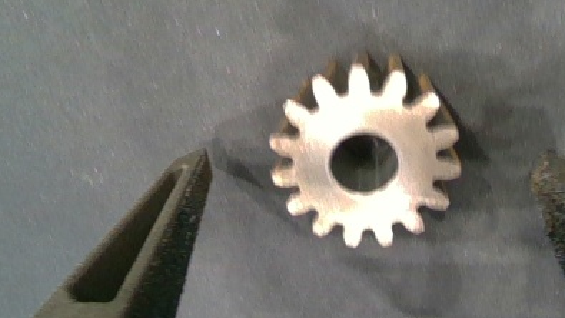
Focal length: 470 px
How far does the spot at [555, 19] sit from the spot at [348, 108], in millimetres? Roughly is fine.
Answer: 56 mm
60 mm — is the spot at [489, 129] closer than that to the camera?
Answer: no
What's the straight distance from the spot at [33, 0] over to the spot at [489, 129], in millimetres? Roughly is fine.
Answer: 121 mm
So is the spot at [564, 98] further from the camera than 50 mm, would you say?
Answer: yes
Does the spot at [555, 19] or the spot at [99, 204] sit farther from the camera?
Answer: the spot at [99, 204]
What depth does the camera see the spot at [139, 63] at, in millimetres? Roughly is fine.
Answer: 127 mm
How distant is the spot at [564, 98] from the spot at [139, 63], in millimetres? Roughly is fine.
Answer: 110 mm
What is the distance between the camera and the spot at [348, 108], in millimetres? Roughly is fine.
Answer: 99 mm
